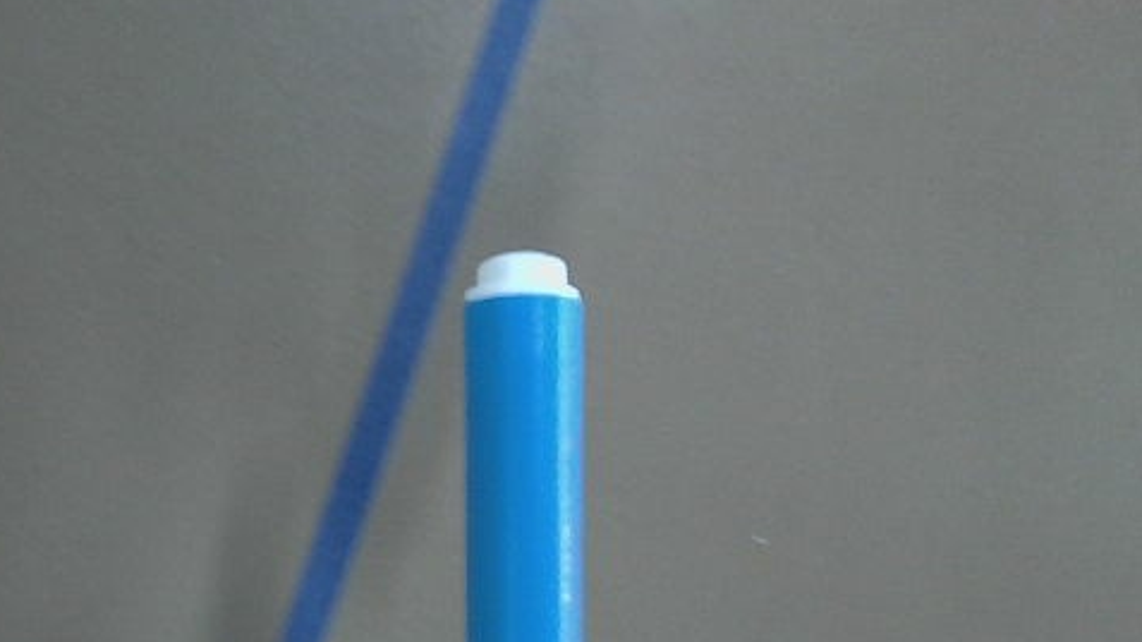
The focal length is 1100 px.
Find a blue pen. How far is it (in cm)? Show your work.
Location: (525, 367)
Edges: (468, 633), (580, 633)
Size in pixels = 580 - 468 = 112 px
Physical size ≈ 1.4 cm
Depth = focal length × physical size / size in pixels = 1100 × 1.4 / 112 = 13.8 cm
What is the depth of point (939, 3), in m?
0.271
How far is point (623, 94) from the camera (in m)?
0.257
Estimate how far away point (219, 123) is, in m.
0.243
